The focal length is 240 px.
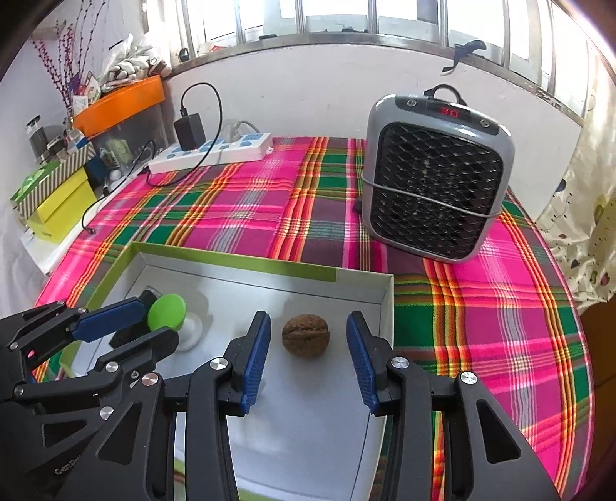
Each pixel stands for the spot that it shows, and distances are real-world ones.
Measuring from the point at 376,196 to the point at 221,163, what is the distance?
0.29m

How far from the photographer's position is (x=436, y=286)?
174 mm

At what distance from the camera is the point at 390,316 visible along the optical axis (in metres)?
0.13

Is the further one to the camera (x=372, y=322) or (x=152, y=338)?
(x=372, y=322)

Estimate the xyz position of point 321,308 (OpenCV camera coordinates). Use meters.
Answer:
(0.011, 0.036, 0.170)

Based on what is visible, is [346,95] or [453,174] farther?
[346,95]

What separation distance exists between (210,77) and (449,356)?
2.094 ft

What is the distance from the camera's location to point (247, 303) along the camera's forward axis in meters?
0.18

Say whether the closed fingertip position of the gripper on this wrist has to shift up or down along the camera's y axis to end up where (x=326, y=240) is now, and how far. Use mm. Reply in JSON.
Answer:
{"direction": "up", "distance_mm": 54}

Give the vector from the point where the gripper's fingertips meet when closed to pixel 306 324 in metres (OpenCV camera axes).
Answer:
(-0.001, 0.002, 0.008)

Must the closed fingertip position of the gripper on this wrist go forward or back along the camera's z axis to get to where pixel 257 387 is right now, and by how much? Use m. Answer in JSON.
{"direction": "back", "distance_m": 0.048}

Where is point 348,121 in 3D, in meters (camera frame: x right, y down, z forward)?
(0.086, -0.277, 0.417)

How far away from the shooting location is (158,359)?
10.6 centimetres

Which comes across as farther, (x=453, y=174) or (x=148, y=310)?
(x=148, y=310)

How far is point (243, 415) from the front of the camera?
0.07 m

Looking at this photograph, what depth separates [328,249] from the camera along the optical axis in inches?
8.37

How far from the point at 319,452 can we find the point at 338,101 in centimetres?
51.4

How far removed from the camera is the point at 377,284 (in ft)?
0.50

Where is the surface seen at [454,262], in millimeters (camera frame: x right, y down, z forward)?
(128, 3, 176)

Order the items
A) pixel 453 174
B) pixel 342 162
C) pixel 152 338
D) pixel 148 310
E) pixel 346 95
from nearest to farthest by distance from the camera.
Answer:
pixel 152 338
pixel 453 174
pixel 148 310
pixel 342 162
pixel 346 95

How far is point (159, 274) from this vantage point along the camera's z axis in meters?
0.20

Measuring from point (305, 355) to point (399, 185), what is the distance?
0.13 m

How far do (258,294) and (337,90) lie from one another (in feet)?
1.36

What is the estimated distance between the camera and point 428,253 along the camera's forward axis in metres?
0.18

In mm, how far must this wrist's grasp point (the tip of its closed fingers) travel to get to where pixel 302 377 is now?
40

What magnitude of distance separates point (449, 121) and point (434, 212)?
2.72 inches

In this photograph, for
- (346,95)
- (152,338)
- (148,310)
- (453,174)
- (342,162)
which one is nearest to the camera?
(152,338)
